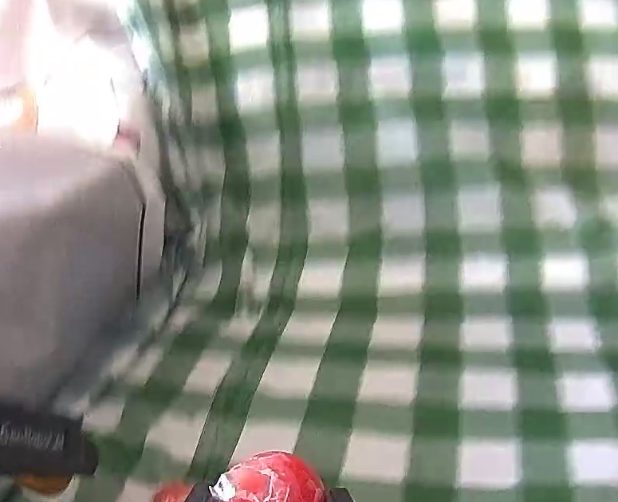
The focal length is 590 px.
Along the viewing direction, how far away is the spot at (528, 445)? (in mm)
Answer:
298
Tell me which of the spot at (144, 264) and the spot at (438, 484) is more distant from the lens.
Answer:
spot at (144, 264)
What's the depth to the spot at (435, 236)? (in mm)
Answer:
468
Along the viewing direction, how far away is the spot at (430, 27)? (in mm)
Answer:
477
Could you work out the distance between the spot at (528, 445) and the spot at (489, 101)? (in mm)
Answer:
289
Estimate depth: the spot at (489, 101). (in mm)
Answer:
472
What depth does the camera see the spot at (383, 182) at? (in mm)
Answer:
489
